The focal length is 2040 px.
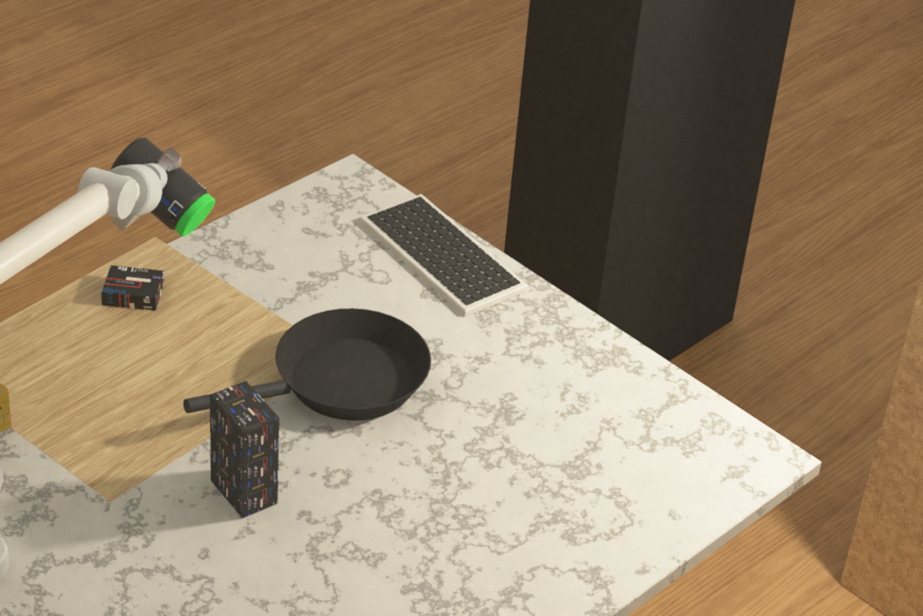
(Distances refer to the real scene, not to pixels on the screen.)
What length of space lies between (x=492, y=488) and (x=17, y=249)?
80.7 centimetres

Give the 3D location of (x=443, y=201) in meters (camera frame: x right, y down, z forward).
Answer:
(-0.044, -0.257, 4.938)

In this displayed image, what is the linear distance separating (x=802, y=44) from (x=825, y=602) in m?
2.114

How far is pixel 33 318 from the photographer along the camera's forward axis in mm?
3225

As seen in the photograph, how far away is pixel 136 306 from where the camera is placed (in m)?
3.257

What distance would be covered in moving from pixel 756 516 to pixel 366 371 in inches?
25.20

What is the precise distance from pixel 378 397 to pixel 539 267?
118.3 cm

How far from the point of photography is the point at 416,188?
497.2cm

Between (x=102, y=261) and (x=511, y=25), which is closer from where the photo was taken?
(x=102, y=261)

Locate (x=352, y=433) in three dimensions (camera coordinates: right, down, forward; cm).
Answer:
(-16.3, 18.8, 306.9)

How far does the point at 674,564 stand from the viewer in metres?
2.901

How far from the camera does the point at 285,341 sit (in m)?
3.164

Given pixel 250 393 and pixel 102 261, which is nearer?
pixel 250 393

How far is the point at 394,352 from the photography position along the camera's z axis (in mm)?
3216

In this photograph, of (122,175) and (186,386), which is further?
(186,386)

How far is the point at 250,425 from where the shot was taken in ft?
9.248

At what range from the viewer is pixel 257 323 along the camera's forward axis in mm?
3254
